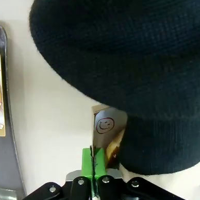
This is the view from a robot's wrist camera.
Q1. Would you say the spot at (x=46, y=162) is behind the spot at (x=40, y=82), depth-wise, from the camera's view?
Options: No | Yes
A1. Yes

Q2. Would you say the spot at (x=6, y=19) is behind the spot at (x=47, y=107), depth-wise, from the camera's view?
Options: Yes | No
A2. No

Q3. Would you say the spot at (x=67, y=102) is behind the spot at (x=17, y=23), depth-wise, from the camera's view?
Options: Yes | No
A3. Yes

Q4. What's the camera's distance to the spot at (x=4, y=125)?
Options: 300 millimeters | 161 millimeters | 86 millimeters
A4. 300 millimeters

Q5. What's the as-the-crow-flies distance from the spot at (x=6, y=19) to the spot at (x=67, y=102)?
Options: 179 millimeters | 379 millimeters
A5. 179 millimeters

